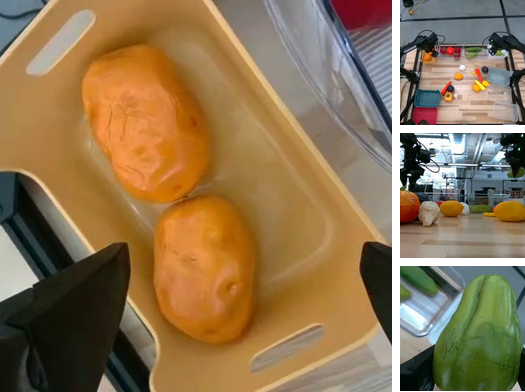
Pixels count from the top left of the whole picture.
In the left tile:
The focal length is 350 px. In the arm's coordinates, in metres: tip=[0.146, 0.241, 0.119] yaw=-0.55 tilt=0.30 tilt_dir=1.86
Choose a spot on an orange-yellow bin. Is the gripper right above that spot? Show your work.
Orange-yellow bin: pixel (319, 207)
Going straight down, the gripper lands at: (274, 201)
Offset right in the picture ≈ 0.028 m
Offset up in the picture ≈ -0.002 m
Picture right, in the arm's axes = (cos(yaw), sin(yaw)) = (cos(-0.55), sin(-0.55)) = (0.853, -0.523)
Picture up, in the arm's axes = (-sin(yaw), cos(yaw)) = (0.523, 0.853)
Move = offset right * picture right + offset up * picture up = 0.028 * (0.853, -0.523) + (-0.002) * (0.523, 0.853) = (0.023, -0.016) m
Target = tip + move = (0.146, 0.241) + (0.023, -0.016) = (0.169, 0.225) m
Distance to move = sqrt(0.023^2 + (-0.016)^2) = 0.028 m
Lined up (within 0.02 m)? 0.028 >= 0.02, so no
